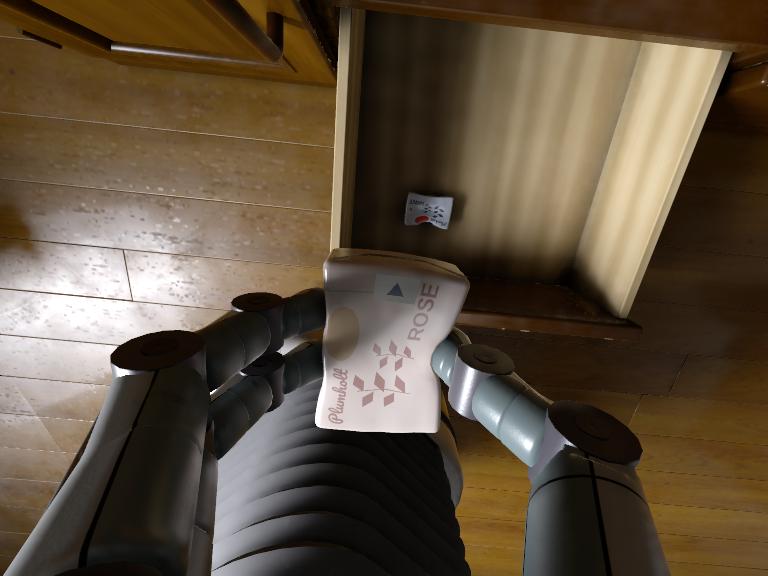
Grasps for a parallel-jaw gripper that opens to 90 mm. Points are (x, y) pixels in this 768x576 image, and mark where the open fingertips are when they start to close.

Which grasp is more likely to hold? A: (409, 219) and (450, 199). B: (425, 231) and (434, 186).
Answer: B

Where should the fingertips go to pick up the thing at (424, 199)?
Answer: [[424, 228], [430, 188]]

